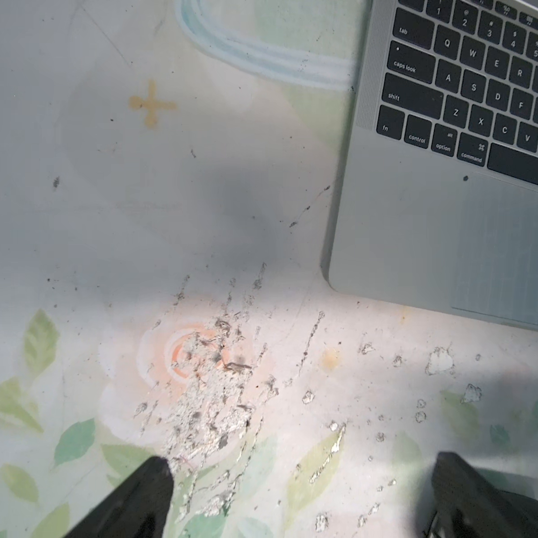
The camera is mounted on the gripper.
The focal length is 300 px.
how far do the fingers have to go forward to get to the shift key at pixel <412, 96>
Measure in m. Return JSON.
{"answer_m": 0.155}
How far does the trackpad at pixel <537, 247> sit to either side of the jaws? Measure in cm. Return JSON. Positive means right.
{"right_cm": 16.5}
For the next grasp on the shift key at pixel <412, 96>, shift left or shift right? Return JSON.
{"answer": "right"}
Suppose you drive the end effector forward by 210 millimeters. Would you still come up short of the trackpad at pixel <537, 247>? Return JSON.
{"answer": false}
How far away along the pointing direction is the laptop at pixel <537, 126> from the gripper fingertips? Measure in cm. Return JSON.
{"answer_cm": 16.8}
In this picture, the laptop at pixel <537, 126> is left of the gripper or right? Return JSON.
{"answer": "right"}
